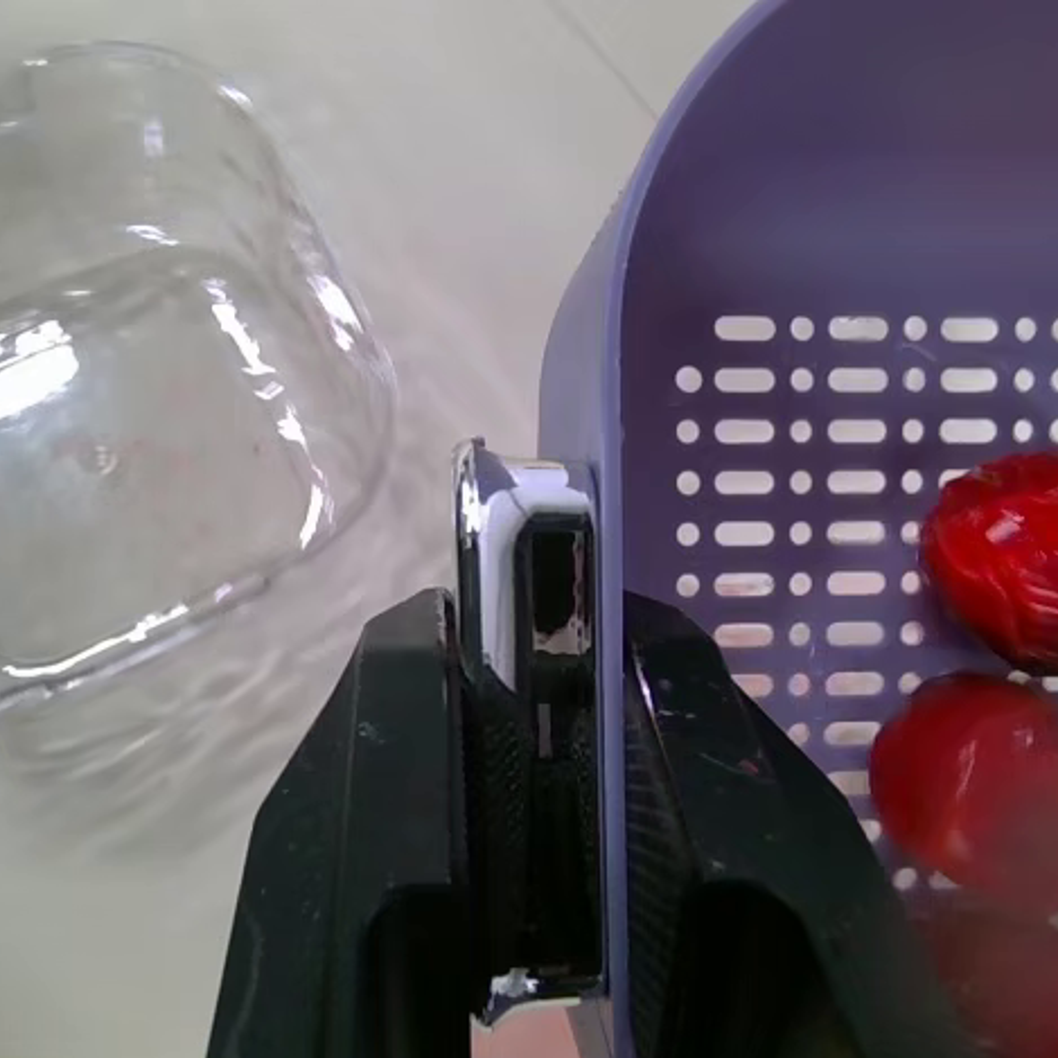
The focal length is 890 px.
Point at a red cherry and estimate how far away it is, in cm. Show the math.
Position in the image: (1036, 542)
Opposite edges: (1037, 454), (1037, 668)
Size in the image = 668 - 454 = 214 px
True size ≈ 3.1 cm
Distance from the camera = focal length * true size / size in the image = 890 * 3.1 / 214 = 12.9 cm
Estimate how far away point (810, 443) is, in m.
0.13
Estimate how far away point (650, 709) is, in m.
0.07
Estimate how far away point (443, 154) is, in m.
0.31
